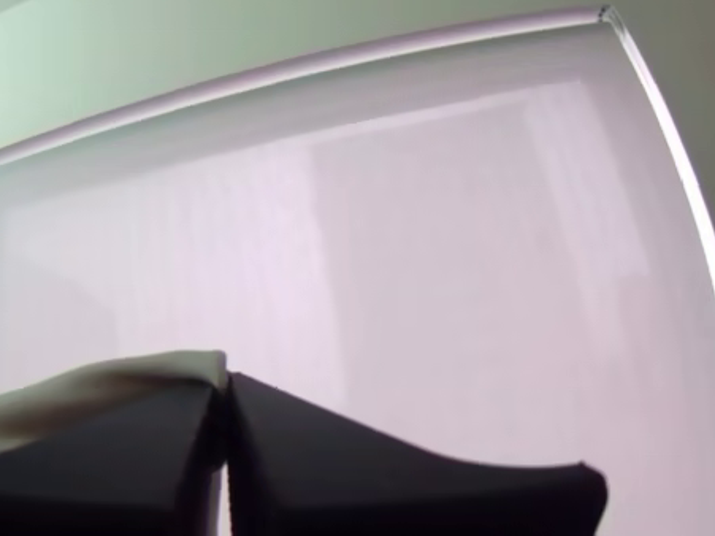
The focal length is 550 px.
How much distance lies between the point at x=340, y=219 and the point at x=436, y=143, point to point (cm)?
approximately 19 cm

Checking: how far is the point at x=321, y=306 from my camera right now (cm)?
approximately 74 cm

I'd like the distance from the camera to the point at x=340, y=219. (Unit: cm)
approximately 77 cm

I'm wondering how far the point at x=550, y=211 is from the point at x=156, y=122. (Unit: cm)
approximately 63 cm

Distance of the point at x=321, y=306 relative to the point at x=270, y=151 (cm)?
approximately 25 cm

Estimate the camera's range to the point at x=156, y=122. (Unit: cm)
approximately 81 cm

Depth estimate for the point at x=550, y=211, please. (Unit: cm)
approximately 77 cm

How far does the point at x=270, y=151 lie from the point of view of this shot (cm)?
approximately 79 cm

